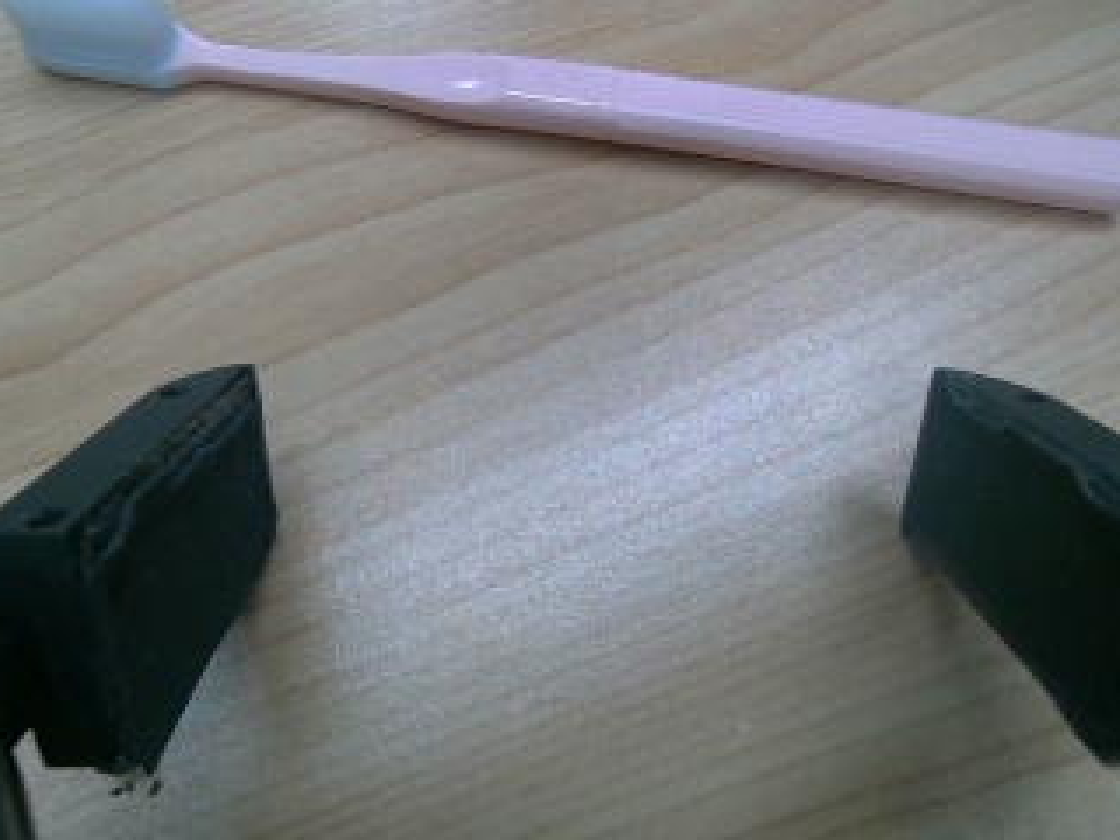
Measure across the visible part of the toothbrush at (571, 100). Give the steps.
Actual size ≈ 1.1 cm
Opposite edges: (567, 135), (576, 65)
Size in pixels = √((576 − 567)² + (135 − 65)²) = 71 px
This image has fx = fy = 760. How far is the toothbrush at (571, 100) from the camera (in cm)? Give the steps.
Distance from the camera = focal length × actual size / size in pixels = 760 × 1.1 / 71 = 11.8 cm
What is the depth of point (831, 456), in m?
0.106
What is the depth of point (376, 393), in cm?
10.9
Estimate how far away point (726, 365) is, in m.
0.111
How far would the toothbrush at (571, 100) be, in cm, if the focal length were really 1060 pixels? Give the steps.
Distance from the camera = focal length × actual size / size in pixels = 1060 × 1.1 / 71 = 16.4 cm
